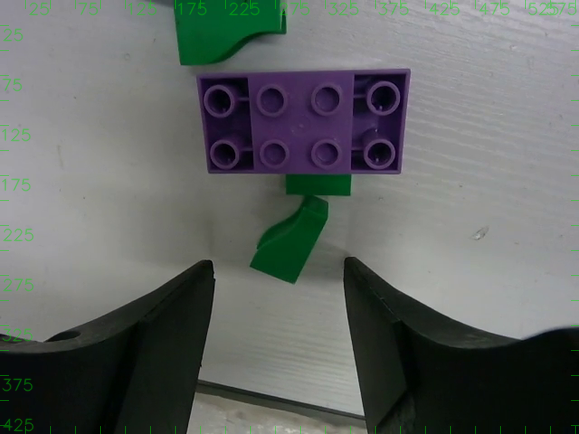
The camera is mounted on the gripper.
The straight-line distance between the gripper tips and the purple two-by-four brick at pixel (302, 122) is 2.5 inches.
